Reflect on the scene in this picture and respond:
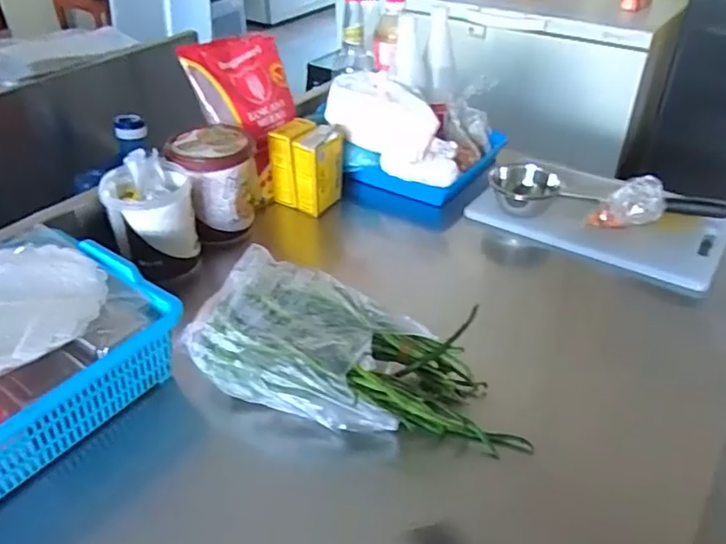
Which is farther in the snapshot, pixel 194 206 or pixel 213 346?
pixel 194 206

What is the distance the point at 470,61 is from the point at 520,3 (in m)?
0.260

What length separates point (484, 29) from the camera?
6.739 ft

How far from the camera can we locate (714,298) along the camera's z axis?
769 millimetres

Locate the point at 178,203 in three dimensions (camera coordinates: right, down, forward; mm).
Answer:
(-234, -88, 770)

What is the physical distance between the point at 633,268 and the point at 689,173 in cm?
121.0

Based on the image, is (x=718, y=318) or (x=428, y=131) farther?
(x=428, y=131)

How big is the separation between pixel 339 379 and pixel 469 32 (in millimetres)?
1805

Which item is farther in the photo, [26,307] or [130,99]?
[130,99]

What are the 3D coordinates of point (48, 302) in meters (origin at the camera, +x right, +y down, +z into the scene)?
(-0.325, 0.032, 0.625)

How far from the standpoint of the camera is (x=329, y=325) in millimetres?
639

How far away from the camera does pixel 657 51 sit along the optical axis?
1934mm

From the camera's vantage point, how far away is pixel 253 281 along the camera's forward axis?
0.671m

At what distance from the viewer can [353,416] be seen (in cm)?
60.3

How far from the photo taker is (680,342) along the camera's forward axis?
73.9cm

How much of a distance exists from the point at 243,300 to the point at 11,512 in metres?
0.293

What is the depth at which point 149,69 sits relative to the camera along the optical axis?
243.8 cm

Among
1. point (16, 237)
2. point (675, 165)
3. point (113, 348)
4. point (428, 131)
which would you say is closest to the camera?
point (113, 348)

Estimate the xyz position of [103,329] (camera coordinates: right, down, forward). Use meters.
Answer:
(-0.271, 0.060, 0.630)

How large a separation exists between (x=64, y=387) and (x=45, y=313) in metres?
0.095

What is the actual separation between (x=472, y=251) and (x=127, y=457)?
0.592 metres

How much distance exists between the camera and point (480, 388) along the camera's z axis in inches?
25.96

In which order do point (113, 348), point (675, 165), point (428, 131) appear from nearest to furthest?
1. point (113, 348)
2. point (428, 131)
3. point (675, 165)
